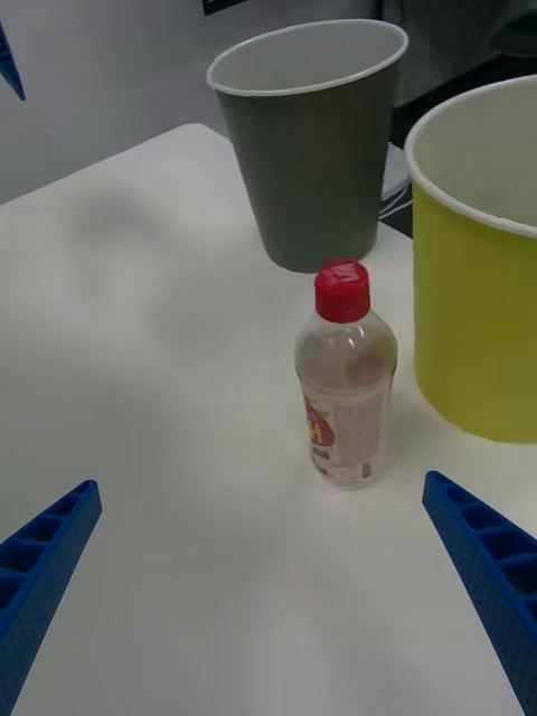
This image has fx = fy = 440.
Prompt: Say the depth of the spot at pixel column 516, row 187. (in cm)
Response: roughly 37 centimeters

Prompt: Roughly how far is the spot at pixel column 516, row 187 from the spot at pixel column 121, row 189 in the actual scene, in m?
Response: roughly 0.70 meters

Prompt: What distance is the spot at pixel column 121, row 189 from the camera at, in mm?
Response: roughly 834 millimeters

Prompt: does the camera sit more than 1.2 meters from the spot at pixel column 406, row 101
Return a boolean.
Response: true

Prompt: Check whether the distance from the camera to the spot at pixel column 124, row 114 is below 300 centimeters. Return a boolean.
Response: true

